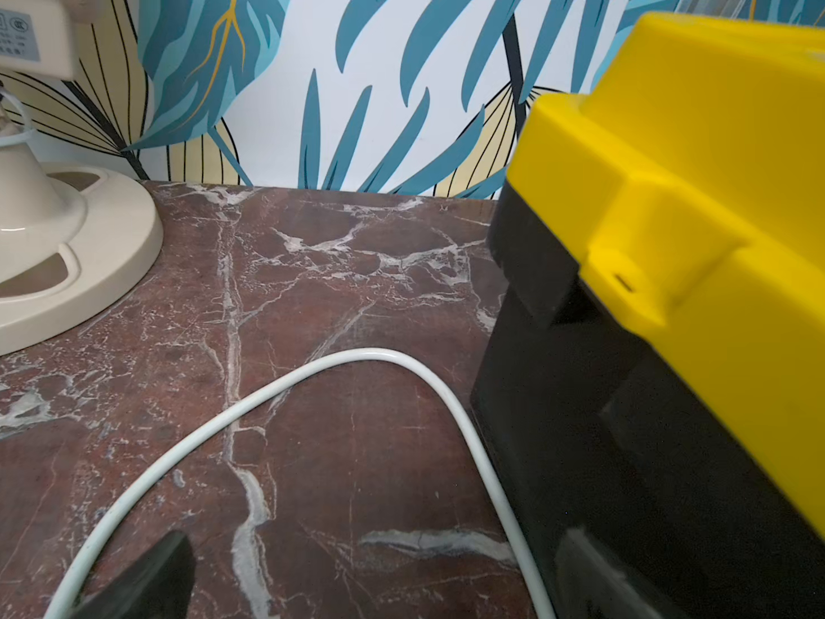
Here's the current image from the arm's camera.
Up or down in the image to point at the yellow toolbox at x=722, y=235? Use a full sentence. Pointing the TCP at the yellow toolbox at x=722, y=235 means moving it in the image up.
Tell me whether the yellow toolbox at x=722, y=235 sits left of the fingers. No.
